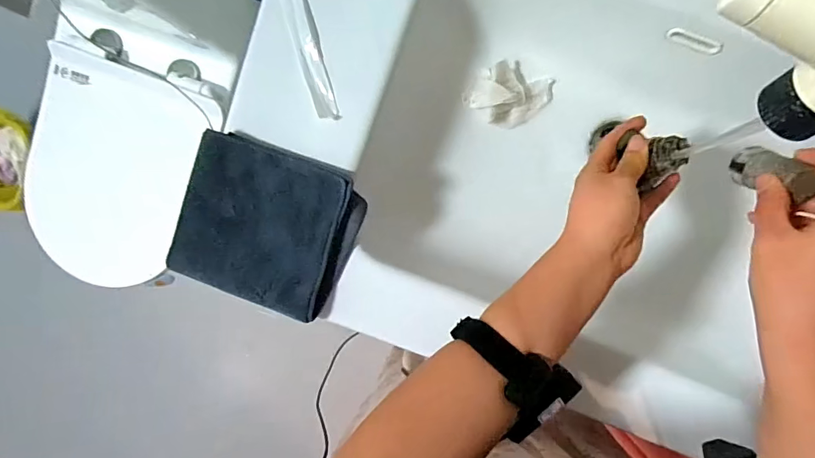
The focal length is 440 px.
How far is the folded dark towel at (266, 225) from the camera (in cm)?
42.9
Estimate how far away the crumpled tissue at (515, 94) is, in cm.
51.3
